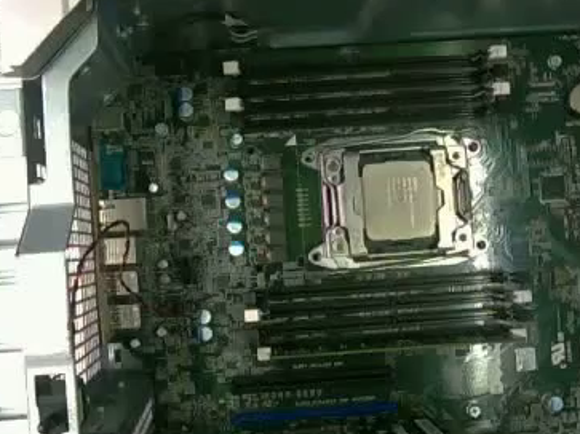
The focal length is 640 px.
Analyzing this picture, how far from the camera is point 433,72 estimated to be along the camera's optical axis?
14.51 inches

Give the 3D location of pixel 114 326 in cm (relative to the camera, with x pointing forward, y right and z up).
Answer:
(33.0, -9.3, -5.8)

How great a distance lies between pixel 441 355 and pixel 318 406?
7.5 cm

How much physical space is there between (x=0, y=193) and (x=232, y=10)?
0.177 m

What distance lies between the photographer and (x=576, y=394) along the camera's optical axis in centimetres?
37.0

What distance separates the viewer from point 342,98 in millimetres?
364

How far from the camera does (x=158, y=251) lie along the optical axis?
0.350 metres

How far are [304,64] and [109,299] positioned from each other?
0.555 ft

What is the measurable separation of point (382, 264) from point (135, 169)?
0.149 m

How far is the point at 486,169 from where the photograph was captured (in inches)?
14.59

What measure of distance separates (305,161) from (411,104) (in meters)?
0.069

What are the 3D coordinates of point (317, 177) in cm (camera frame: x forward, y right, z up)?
(36.0, 1.5, 2.2)

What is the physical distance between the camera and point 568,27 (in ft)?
1.234

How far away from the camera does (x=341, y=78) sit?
0.364m

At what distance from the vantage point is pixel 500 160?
1.221 feet

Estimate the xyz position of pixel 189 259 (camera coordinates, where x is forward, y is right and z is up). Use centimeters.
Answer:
(35.2, -5.6, -2.4)

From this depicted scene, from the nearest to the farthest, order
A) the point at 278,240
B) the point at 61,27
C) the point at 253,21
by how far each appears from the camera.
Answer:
the point at 61,27 < the point at 253,21 < the point at 278,240

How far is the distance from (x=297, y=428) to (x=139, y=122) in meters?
0.192

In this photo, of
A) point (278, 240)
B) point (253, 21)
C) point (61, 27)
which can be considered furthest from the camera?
point (278, 240)

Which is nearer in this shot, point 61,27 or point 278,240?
point 61,27

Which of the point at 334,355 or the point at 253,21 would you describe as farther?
the point at 334,355

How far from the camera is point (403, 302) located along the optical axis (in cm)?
36.1

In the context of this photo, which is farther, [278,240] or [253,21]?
[278,240]
